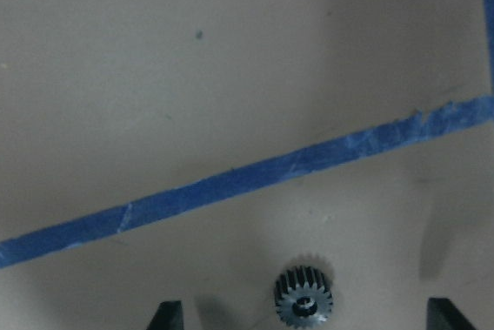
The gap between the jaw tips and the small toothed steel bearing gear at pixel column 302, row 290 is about 14 millimeters.
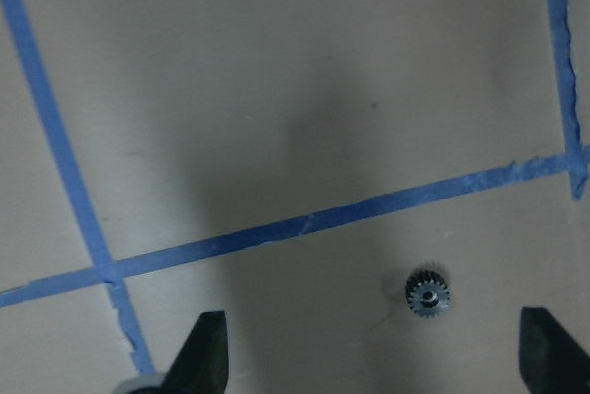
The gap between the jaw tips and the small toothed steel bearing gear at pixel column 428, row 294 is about 99 millimeters.
